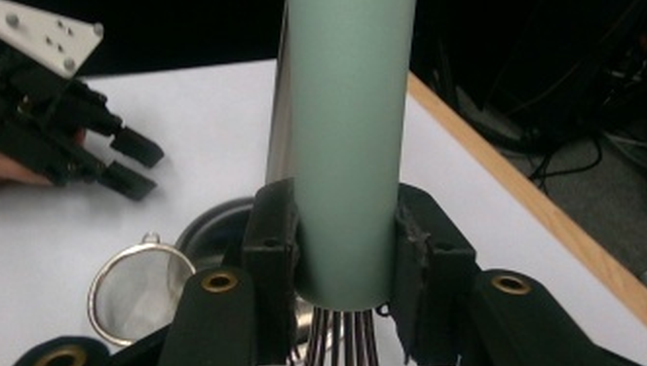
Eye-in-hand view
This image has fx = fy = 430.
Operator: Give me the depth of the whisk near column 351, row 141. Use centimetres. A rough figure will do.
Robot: 8 centimetres
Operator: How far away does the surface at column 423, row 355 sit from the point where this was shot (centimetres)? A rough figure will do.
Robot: 8 centimetres
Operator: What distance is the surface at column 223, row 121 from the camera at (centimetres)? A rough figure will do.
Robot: 44 centimetres
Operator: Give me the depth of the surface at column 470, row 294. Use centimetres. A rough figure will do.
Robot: 7 centimetres
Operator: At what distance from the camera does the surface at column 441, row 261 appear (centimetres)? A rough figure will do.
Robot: 7 centimetres
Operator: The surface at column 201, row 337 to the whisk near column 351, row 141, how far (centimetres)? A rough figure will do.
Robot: 5 centimetres
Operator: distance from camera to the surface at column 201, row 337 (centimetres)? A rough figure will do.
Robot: 6 centimetres
